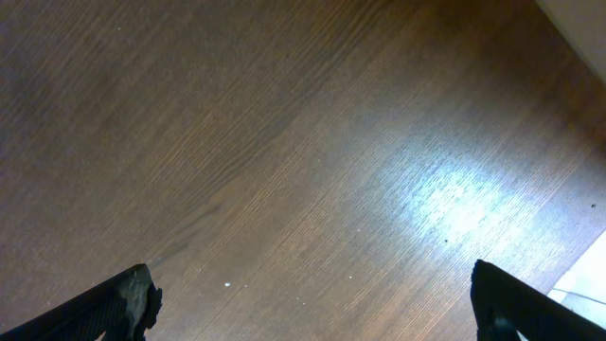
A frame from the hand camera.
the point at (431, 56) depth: 31 centimetres
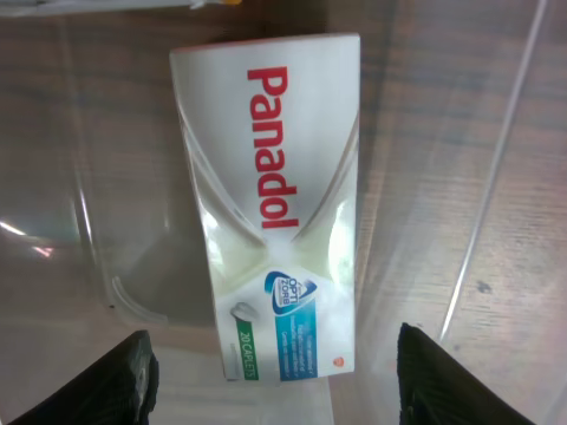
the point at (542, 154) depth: 14 centimetres
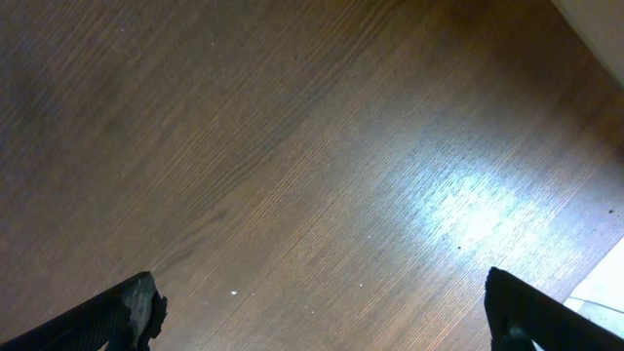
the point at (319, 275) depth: 33 centimetres
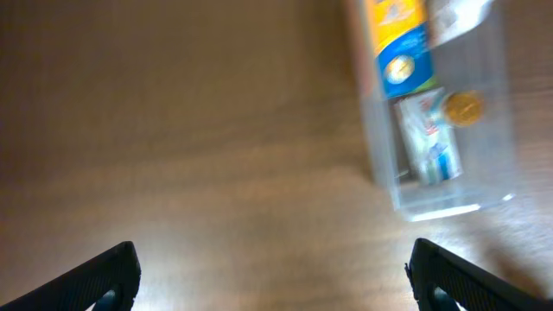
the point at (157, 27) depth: 40 centimetres
